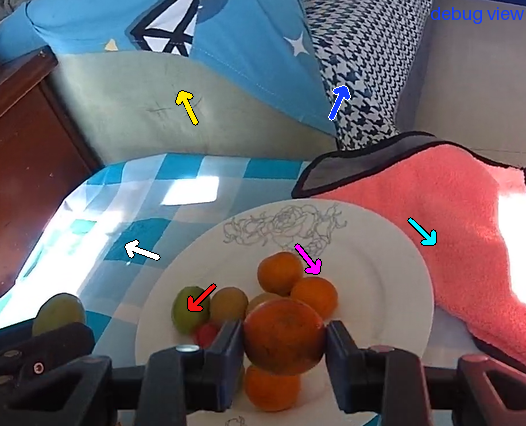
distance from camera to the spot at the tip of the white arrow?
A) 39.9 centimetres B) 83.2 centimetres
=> A) 39.9 centimetres
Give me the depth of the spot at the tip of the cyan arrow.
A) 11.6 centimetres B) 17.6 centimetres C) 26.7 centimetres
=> C) 26.7 centimetres
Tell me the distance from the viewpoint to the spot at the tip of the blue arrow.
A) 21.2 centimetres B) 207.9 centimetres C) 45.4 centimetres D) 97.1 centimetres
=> C) 45.4 centimetres
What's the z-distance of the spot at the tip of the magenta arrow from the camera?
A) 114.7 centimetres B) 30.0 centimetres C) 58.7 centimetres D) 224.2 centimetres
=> B) 30.0 centimetres
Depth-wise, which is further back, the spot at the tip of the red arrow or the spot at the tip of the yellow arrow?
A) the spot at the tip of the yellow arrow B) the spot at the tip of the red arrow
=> A) the spot at the tip of the yellow arrow
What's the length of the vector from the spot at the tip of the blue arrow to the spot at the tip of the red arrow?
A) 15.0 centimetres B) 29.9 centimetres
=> B) 29.9 centimetres
